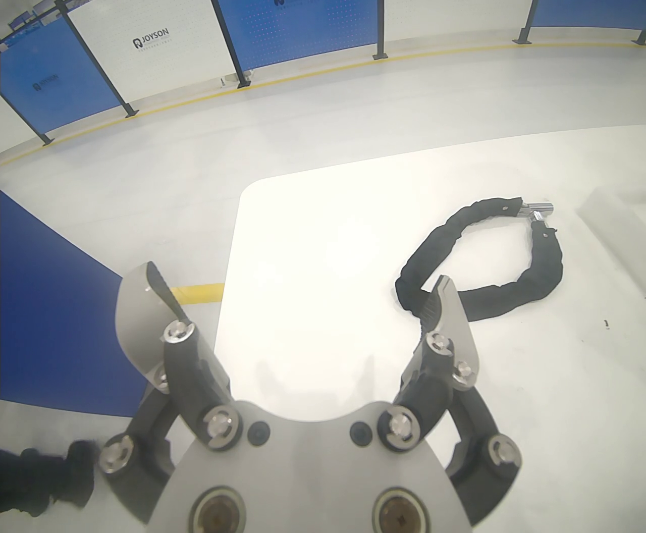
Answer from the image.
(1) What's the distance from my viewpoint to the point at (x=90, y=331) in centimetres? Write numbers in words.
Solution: seventy centimetres
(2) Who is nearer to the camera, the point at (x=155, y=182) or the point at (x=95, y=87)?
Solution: the point at (x=155, y=182)
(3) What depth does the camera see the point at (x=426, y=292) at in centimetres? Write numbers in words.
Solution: thirty centimetres
